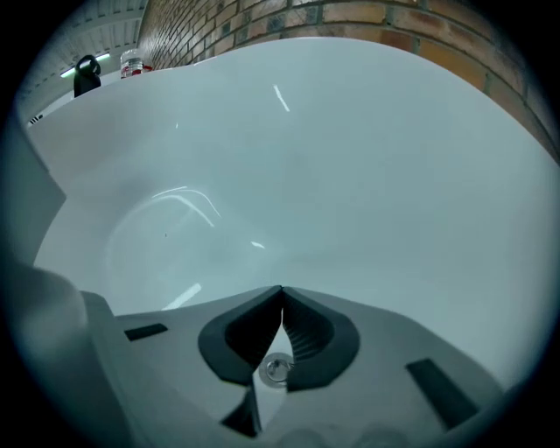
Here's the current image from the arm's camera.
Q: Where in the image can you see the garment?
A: I don't see the garment anywhere in the frame.
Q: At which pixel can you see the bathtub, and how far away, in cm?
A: column 367, row 157, 14 cm
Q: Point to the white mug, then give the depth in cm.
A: I don't see the white mug anywhere in the frame.
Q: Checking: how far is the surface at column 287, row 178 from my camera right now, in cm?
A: 23 cm
